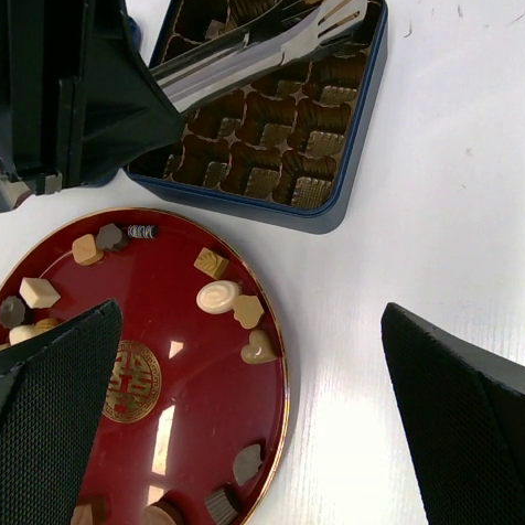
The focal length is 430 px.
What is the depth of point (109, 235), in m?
0.389
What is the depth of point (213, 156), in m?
0.387
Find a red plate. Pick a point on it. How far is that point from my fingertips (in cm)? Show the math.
Where the fingertips would meet: at (249, 312), depth ≈ 14.9 cm
Red plate: at (220, 404), depth ≈ 34.9 cm
Ahead = object depth − fingertip depth = 34.9 − 14.9 = 20.0 cm
Right of the fingertips ≈ -2.8 cm
Down from the fingertips ≈ 9.9 cm
Total distance = √(ahead² + right² + down²) = √(20.0² + (-2.8)² + 9.9²) = 22.5 cm
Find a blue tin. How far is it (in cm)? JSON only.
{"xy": [227, 196], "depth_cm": 32.7}
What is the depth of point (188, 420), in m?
0.354
